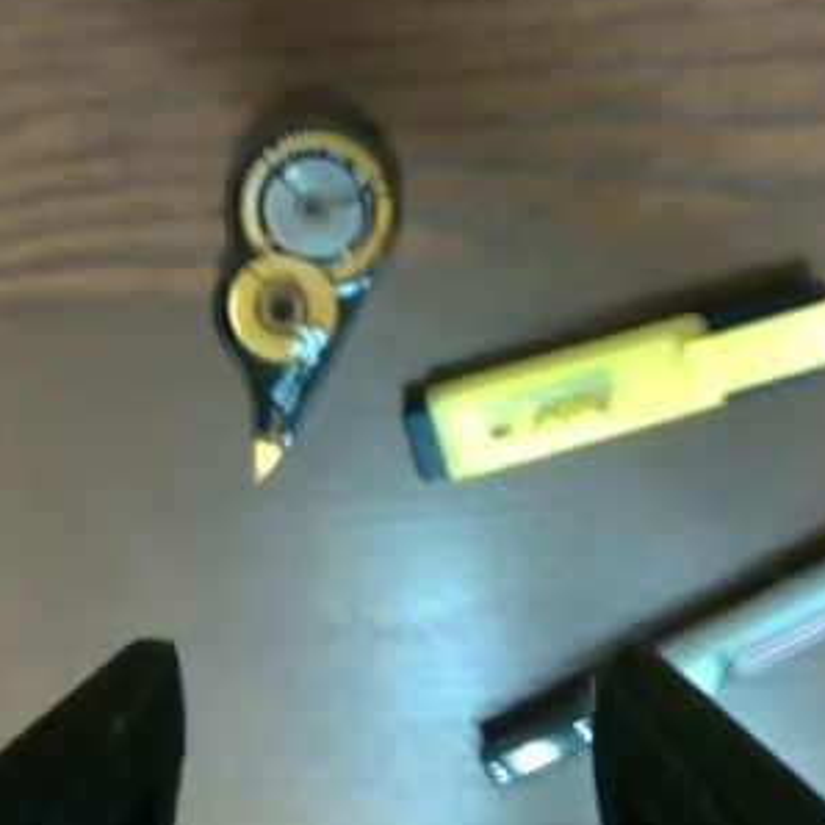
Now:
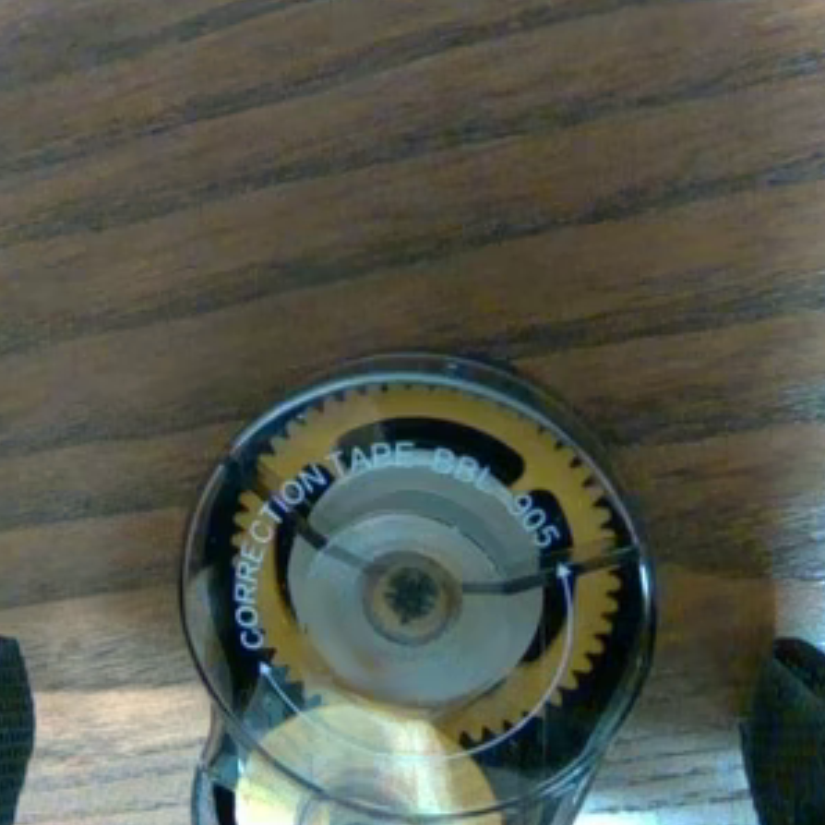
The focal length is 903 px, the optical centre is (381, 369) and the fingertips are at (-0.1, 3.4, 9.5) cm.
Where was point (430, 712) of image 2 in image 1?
[313, 258]
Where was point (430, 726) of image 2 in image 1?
[312, 263]
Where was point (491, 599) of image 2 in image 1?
[341, 208]
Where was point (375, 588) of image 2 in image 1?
[299, 205]
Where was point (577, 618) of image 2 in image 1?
[372, 223]
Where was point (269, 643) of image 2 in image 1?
[253, 226]
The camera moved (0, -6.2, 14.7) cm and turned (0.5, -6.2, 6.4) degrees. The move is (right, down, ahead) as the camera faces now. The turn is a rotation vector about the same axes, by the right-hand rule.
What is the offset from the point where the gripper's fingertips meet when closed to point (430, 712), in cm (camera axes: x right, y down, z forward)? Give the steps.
Same point in image 1: (313, 258)
Lens distortion: small
Without the rotation = (313, 258) rotated by (-0.5, 6.2, -6.4) degrees = (399, 269)
Parallax in y = 269 − 712 = -443 px
Pixels from centre = 269 − 369 = -100 px
Depth = (focal length × move down − pixels from centre × move ahead) / parallax = (903 × (-6.2) − (-100) × 14.7) / (-443) = (-5598.6 − (-1470)) / (-443) = -4128.6 / (-443) = 9.3 cm
Right of the camera = (x − centre x) × depth / focal length = (430 − 381) × 9.3 / 903 = 0.5 cm
Down from the camera = (y − centre y) × depth / focal length = (712 − 369) × 9.3 / 903 = 3.5 cm
Offset = (right, down, depth) − fingertips = (0.5, 3.5, 9.3) − (-0.1, 3.4, 9.5) = (0.6, 0.1, -0.2) cm
Is that point where the fingertips would close? yes
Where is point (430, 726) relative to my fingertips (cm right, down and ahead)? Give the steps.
Same point in image 1: (312, 263)
Lens distortion: small
Without the rotation = (312, 263) rotated by (-0.5, 6.2, -6.4) degrees = (399, 274)
Parallax in y = 274 − 726 = -452 px
Pixels from centre = 274 − 369 = -95 px
Depth = (focal length × move down − pixels from centre × move ahead) / parallax = (903 × (-6.2) − (-95) × 14.7) / (-452) = (-5598.6 − (-1396.5)) / (-452) = -4202.1 / (-452) = 9.3 cm
Right of the camera = (x − centre x) × depth / focal length = (430 − 381) × 9.3 / 903 = 0.5 cm
Down from the camera = (y − centre y) × depth / focal length = (726 − 369) × 9.3 / 903 = 3.7 cm
Offset = (right, down, depth) − fingertips = (0.5, 3.7, 9.3) − (-0.1, 3.4, 9.5) = (0.6, 0.3, -0.2) cm
Is that point where the fingertips would close? yes
